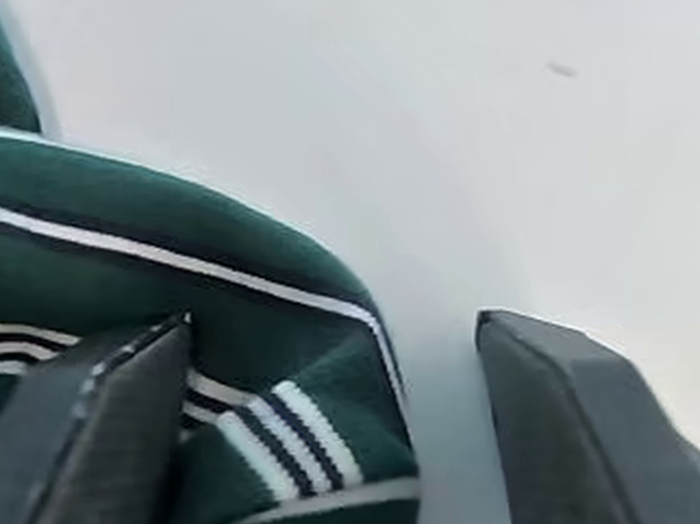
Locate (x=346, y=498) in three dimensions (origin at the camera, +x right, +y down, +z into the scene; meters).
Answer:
(0.000, 0.030, 0.081)

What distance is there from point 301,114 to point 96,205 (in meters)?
0.043

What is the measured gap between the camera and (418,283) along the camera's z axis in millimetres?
113

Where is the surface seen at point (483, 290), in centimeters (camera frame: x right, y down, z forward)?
(2.2, 0.5, 11.3)

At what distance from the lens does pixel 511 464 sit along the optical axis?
8.2 centimetres

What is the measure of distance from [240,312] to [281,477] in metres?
0.025

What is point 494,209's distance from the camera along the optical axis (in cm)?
11.7

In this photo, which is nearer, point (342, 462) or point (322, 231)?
point (342, 462)

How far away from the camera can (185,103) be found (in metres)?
0.123

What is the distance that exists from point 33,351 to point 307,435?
41 millimetres

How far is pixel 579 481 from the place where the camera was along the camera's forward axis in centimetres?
6.3

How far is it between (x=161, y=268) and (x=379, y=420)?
0.038m

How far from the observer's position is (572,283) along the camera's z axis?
11.3 cm

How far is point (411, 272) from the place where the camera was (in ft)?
0.373

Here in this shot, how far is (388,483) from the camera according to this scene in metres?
0.084

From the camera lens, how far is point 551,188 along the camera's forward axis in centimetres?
11.9

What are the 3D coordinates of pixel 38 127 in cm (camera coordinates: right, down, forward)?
(-5.6, -2.4, 11.8)

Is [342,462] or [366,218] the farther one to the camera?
[366,218]

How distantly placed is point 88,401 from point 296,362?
34 millimetres

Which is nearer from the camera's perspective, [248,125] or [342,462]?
[342,462]
